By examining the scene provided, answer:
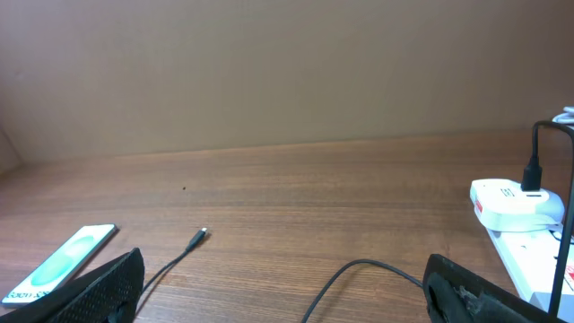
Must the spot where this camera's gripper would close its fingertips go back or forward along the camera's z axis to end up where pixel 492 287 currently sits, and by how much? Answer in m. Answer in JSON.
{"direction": "back", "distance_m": 0.025}

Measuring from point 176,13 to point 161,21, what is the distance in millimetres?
39

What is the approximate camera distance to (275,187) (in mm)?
500

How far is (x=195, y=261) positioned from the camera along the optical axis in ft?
1.22

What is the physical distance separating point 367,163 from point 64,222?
557 mm

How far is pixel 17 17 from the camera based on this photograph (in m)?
0.66

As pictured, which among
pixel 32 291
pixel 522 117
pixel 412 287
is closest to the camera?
pixel 412 287

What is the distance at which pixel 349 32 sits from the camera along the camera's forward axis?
0.53m

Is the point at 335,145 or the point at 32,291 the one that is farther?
the point at 335,145

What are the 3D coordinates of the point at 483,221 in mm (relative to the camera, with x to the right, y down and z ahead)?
(212, 64, 306)

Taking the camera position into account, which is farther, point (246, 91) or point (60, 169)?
point (60, 169)

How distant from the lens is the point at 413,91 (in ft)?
1.81

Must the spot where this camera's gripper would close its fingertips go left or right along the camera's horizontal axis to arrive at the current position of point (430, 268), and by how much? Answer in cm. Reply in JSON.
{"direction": "right", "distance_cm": 4.6}

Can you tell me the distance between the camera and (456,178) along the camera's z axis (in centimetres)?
43.4

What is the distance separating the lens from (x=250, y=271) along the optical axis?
0.34 metres

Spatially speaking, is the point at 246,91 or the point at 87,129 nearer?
the point at 246,91

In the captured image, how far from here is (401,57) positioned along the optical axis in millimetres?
529

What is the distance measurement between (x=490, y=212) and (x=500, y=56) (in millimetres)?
342

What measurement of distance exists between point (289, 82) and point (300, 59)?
0.167 feet

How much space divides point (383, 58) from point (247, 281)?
447mm

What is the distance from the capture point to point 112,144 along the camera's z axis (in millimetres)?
781

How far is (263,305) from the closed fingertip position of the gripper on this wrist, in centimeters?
23.5

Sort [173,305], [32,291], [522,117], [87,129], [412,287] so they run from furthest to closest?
[87,129] > [522,117] > [32,291] > [173,305] > [412,287]

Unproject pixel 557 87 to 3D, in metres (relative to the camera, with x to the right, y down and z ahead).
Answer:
(0.470, -0.126, 0.496)

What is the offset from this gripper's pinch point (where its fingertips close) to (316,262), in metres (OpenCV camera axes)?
(0.037, 0.084, 0.244)

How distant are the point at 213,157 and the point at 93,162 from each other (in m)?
0.37

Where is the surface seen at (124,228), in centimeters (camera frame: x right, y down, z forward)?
(-26.0, 11.0, 47.0)
